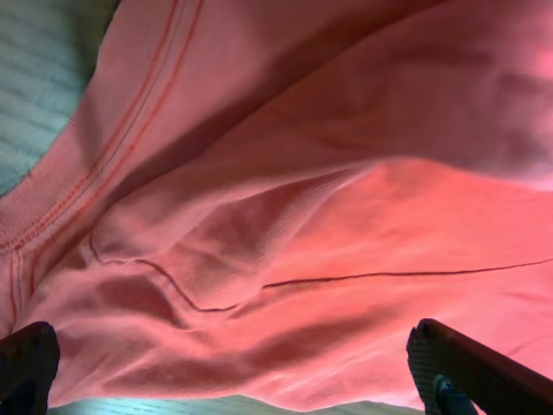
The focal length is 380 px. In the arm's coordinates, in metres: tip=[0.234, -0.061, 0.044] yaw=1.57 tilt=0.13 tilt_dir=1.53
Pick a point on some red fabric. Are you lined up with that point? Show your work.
Red fabric: pixel (312, 183)
Where the gripper would land: (214, 238)
Gap right in the picture: about 0.034 m
Gap up in the picture: about 0.022 m
Picture right, in the arm's axes = (cos(yaw), sin(yaw)) = (cos(1.57), sin(1.57)) = (0.001, 1.000)
Picture up, in the arm's axes = (-sin(yaw), cos(yaw)) = (-1.000, 0.001)
Move = gap right * picture right + gap up * picture up = 0.034 * (0.001, 1.000) + 0.022 * (-1.000, 0.001) = (-0.022, 0.034) m
Goal = tip + move = (0.234, -0.061) + (-0.022, 0.034) = (0.212, -0.027) m
Distance to move = sqrt((-0.022)^2 + 0.034^2) = 0.040 m
Lined up (within 0.02 m)? 0.040 >= 0.02, so no
